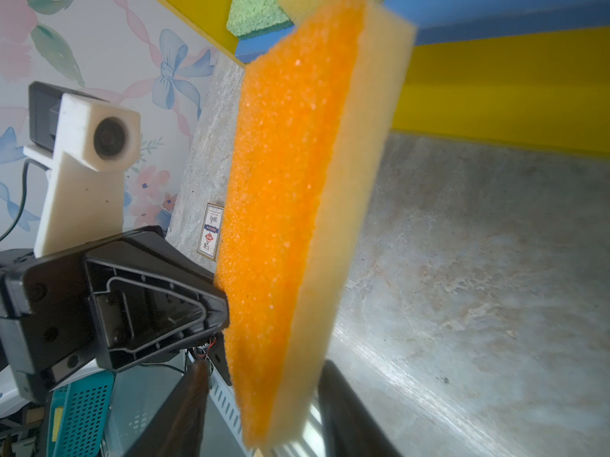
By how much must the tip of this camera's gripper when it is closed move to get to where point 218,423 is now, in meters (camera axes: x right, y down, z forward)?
(-0.114, 0.225, 0.277)

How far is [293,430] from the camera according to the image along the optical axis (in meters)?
0.084

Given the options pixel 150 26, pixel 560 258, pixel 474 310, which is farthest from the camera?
pixel 150 26

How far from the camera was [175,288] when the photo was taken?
120mm

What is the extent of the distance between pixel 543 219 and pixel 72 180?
0.308 m

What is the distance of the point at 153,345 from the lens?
0.126 m

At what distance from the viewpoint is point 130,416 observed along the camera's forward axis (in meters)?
0.532

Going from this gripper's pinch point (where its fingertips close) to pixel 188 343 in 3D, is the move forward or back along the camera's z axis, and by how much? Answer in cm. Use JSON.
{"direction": "forward", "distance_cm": 4.4}

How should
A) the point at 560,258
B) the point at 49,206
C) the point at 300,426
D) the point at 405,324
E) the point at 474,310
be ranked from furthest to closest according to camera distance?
the point at 405,324 → the point at 474,310 → the point at 560,258 → the point at 49,206 → the point at 300,426

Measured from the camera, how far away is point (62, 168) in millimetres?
109

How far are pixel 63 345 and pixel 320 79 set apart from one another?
0.163 m

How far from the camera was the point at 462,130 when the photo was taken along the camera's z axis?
0.799 feet

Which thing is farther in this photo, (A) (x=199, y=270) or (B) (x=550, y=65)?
(B) (x=550, y=65)

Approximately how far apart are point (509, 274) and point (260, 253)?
0.217 m

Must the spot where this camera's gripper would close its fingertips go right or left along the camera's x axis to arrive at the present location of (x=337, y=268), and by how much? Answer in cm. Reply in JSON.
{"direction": "right", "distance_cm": 2.6}

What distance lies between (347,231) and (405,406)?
0.799 feet

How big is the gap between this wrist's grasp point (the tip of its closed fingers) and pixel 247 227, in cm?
5.2

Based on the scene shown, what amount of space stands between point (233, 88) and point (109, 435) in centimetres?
84.0

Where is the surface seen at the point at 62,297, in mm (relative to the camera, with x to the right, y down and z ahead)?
(-118, 32, 107)

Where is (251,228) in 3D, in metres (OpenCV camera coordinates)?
(-0.021, 0.000, 0.096)

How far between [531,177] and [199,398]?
263 millimetres

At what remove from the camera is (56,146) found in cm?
10.6

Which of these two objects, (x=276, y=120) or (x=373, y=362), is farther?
(x=373, y=362)

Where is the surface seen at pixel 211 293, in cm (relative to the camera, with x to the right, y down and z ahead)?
(-4.6, 2.9, 11.7)

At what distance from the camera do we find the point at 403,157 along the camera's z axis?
278mm

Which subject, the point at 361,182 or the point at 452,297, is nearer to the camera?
the point at 361,182

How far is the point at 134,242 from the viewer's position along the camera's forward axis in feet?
0.449
